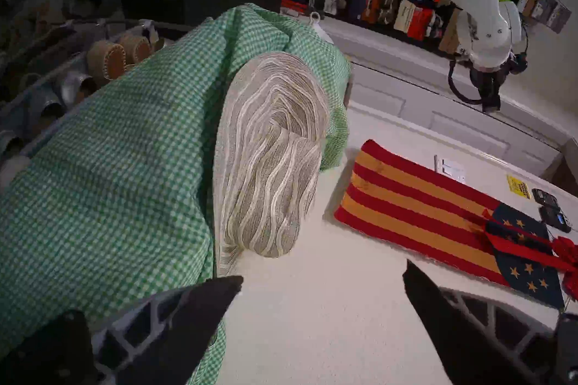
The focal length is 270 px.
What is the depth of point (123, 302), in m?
0.168
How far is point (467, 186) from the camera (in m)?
0.843
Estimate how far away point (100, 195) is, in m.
0.198
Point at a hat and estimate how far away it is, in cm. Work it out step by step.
Position in the image: (270, 158)
Endpoints: (257, 253), (281, 52)
Apparent size = √((281 - 257)² + (253 - 52)²) = 202 px
Physical size ≈ 26.0 cm
Distance from the camera = focal length × physical size / apparent size = 270 × 26.0 / 202 = 34.8 cm
